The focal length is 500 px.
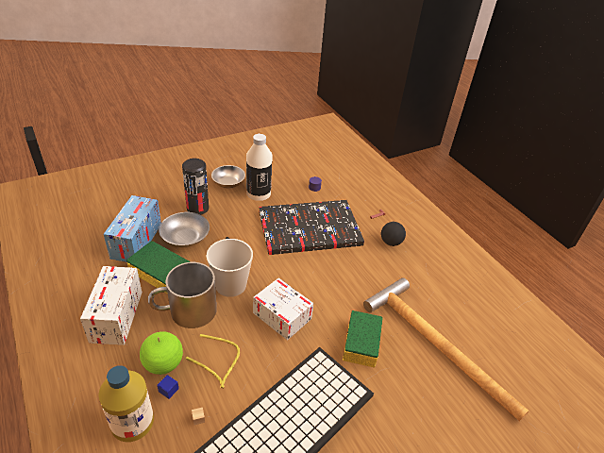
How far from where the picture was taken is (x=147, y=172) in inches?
52.12

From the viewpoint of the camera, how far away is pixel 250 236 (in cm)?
116.8

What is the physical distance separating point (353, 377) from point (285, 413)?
13.9 cm

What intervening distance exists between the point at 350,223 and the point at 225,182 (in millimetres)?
348

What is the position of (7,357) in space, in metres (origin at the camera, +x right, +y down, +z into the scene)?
(-1.020, 0.452, 1.745)

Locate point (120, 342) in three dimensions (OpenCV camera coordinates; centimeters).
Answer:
(-33.2, 21.1, 92.0)

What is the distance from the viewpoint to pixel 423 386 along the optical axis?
2.972ft

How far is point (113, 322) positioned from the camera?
2.892ft

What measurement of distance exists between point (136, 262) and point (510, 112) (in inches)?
80.69

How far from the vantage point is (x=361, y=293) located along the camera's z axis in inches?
41.80

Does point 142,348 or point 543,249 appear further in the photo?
point 543,249

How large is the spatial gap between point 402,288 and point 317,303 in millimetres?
181

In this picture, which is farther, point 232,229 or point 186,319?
point 232,229

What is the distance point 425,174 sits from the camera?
275.0cm

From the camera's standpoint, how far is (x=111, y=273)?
95.8 centimetres

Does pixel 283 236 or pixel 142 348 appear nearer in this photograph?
pixel 142 348

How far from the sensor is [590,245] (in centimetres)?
239.9
